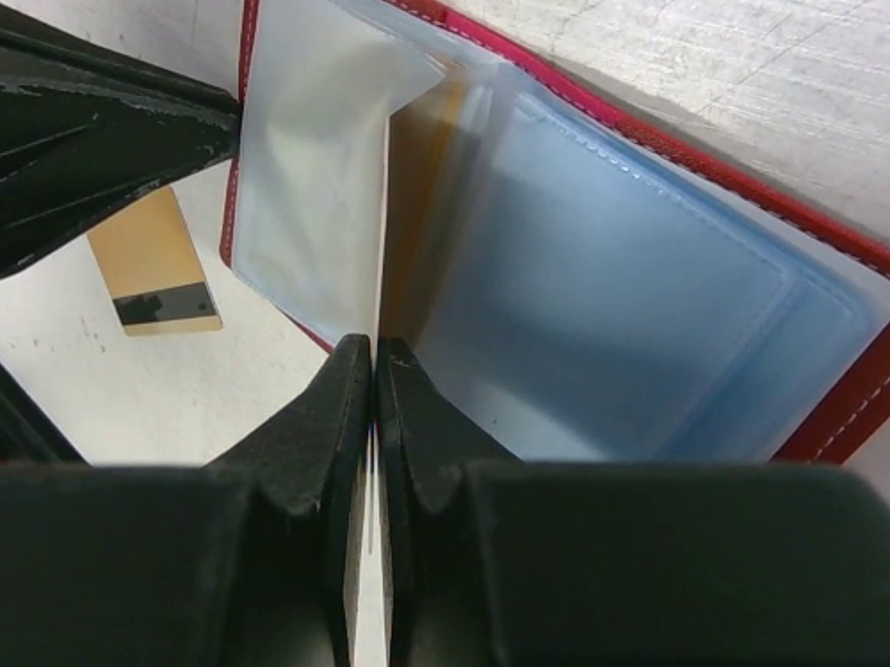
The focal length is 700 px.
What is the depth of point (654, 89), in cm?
11.7
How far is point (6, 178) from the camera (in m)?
0.170
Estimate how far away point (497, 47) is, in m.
0.135
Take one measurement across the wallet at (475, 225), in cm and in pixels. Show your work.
True size ≈ 15.2 cm
Edge pixels: (240, 97), (863, 438)
Size in pixels = √((863 − 240)² + (438 − 97)²) = 710 px
